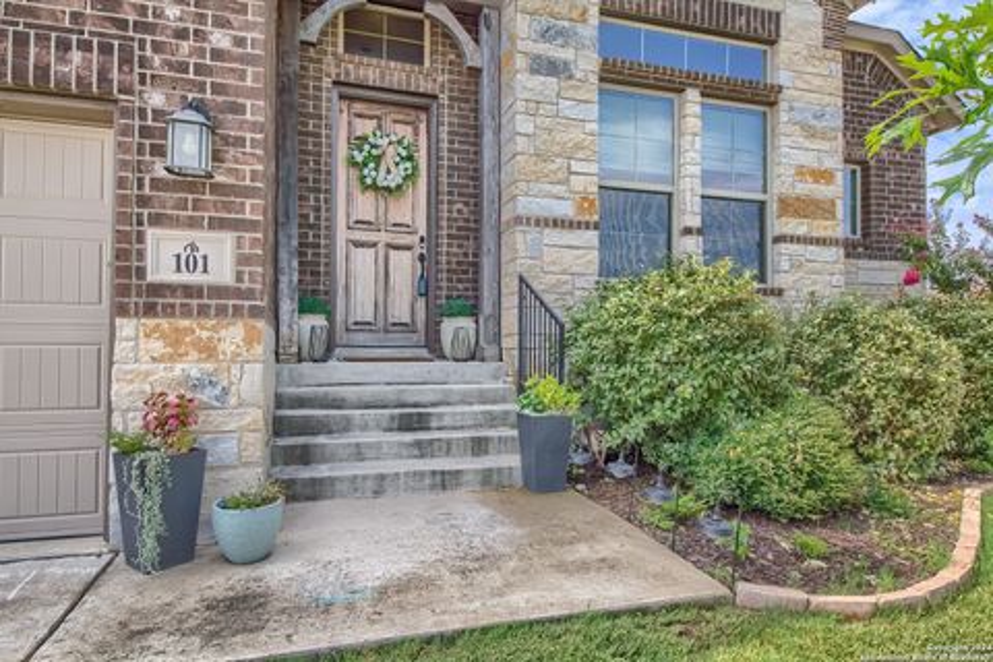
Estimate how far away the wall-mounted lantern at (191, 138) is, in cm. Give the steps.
Opposite edges: (191, 98), (190, 176)
Physical span ≈ 38.8 cm
Span in pixels = √((191 - 190)² + (176 - 98)²) = 78 px
Focal length ≈ 580 px
Depth = focal length · physical span / span in pixels = 580 · 38.8 / 78 = 288.5 cm
